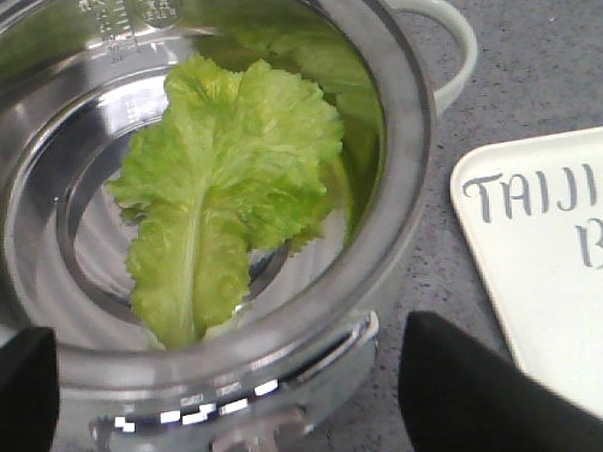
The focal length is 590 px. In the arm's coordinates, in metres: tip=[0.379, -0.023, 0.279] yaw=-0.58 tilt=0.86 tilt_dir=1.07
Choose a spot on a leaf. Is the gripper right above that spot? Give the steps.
Leaf: at (221, 179)
Going straight down, the gripper lands at: (244, 428)
Gap right in the image ≈ -0.012 m
Gap up in the image ≈ 0.122 m
Image right, in the arm's axes = (cos(yaw), sin(yaw)) = (cos(-0.58), sin(-0.58)) = (0.836, -0.548)
Image up, in the arm's axes = (-sin(yaw), cos(yaw)) = (0.548, 0.836)
Move = gap right · image right + gap up · image up = -0.012 · (0.836, -0.548) + 0.122 · (0.548, 0.836) = (0.057, 0.109) m
Goal = tip + move = (0.379, -0.023) + (0.057, 0.109) = (0.436, 0.086) m
Length of the move = √(0.057² + 0.109²) = 0.123 m
Lined up (within 0.02 m)? 0.123 ≥ 0.02, so no
